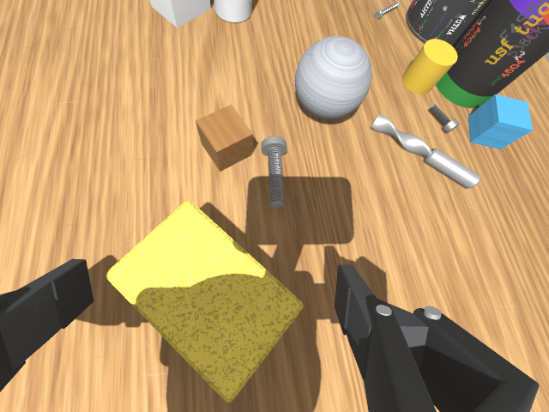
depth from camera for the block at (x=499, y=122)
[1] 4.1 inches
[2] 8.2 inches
2

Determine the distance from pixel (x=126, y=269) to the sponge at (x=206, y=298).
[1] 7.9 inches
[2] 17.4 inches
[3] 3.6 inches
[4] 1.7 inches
4

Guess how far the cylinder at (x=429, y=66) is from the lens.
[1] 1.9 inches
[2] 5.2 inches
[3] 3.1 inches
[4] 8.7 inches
4

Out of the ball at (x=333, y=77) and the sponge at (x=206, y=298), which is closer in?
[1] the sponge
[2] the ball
1

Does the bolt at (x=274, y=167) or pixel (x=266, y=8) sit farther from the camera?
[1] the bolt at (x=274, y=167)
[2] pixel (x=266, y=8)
2

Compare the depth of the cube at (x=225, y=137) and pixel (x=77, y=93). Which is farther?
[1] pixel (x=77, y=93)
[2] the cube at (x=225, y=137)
1

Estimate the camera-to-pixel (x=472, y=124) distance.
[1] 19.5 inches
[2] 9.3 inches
2

